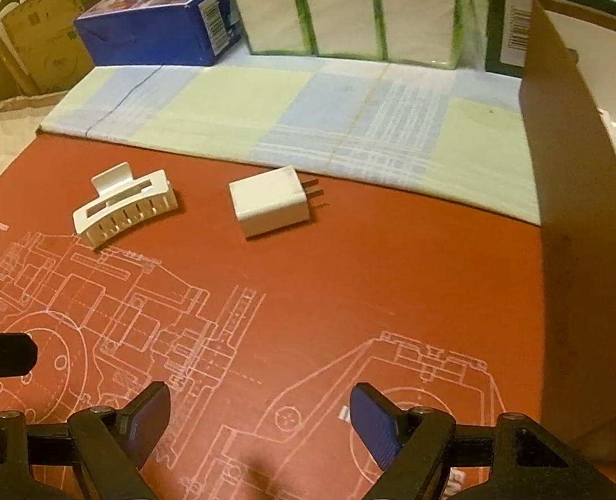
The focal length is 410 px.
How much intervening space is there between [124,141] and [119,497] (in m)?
0.413

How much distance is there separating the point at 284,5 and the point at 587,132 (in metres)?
0.345

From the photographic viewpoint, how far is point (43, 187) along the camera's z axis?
0.386 meters

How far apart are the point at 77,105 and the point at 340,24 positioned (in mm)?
351

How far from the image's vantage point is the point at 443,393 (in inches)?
8.61

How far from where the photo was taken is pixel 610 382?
129 millimetres

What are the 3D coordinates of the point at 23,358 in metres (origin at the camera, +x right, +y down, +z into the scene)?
(-0.123, 0.045, 0.145)

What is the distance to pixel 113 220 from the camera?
1.020 ft

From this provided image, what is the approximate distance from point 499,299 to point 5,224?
465mm

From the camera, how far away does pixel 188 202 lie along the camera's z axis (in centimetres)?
33.5

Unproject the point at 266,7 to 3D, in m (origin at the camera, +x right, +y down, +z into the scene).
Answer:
(-0.039, -0.275, 0.410)

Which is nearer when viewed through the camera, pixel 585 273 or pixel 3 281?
pixel 585 273

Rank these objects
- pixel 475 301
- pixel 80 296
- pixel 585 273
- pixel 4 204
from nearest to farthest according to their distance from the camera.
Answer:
pixel 585 273 → pixel 475 301 → pixel 80 296 → pixel 4 204

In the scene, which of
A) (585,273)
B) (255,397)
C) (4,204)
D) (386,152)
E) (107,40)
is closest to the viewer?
(585,273)

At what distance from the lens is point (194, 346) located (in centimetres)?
25.4

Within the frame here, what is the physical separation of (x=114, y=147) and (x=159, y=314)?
0.756 feet

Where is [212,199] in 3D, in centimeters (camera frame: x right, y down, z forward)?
(-7.7, -4.2, 33.4)

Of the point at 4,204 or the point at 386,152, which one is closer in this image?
the point at 386,152

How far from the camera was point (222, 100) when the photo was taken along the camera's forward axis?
0.419 metres

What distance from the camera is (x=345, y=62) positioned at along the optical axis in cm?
43.5

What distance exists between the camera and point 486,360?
0.227 m

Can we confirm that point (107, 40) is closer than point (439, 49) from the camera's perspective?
No

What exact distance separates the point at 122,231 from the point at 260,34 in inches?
11.34
